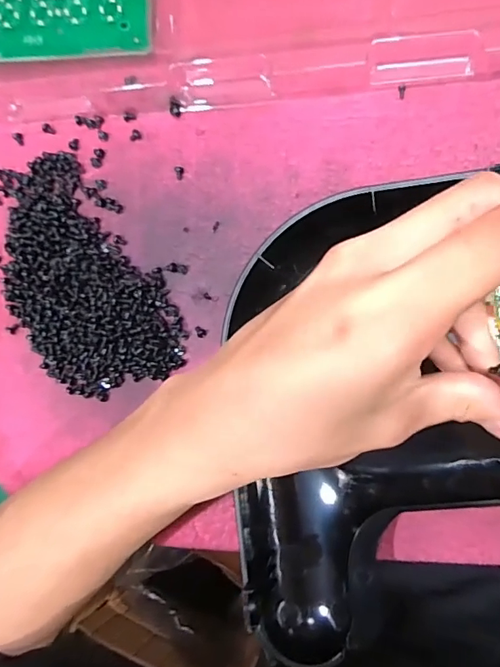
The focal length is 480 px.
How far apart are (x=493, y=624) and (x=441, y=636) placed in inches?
1.66

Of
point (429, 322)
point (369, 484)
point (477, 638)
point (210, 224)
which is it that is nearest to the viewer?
point (429, 322)

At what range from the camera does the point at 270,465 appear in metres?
0.16

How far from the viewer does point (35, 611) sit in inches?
8.85

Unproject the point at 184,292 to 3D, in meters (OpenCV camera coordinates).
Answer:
(-0.031, -0.022, 0.266)

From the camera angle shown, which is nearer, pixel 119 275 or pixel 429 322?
pixel 429 322

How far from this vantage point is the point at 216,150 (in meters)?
0.27

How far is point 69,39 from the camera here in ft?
0.91

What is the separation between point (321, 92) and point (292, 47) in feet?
0.10

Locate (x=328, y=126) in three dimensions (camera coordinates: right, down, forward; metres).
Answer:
(0.044, -0.107, 0.251)

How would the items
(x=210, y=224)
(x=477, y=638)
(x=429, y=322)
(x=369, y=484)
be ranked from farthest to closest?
(x=477, y=638) → (x=210, y=224) → (x=369, y=484) → (x=429, y=322)

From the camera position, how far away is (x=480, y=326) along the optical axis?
17.3 cm

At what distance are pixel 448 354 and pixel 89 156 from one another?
0.22 meters

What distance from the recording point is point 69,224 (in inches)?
10.98

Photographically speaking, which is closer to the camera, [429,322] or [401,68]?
[429,322]

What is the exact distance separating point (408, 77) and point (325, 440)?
19.4 cm

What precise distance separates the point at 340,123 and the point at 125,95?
4.70 inches

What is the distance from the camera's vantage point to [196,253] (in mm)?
266

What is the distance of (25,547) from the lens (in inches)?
8.61

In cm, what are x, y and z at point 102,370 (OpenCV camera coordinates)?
(-7.5, 2.0, 27.2)

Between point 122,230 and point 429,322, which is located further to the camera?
point 122,230

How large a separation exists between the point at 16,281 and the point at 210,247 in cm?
11.0

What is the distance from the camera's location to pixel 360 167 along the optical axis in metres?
0.25
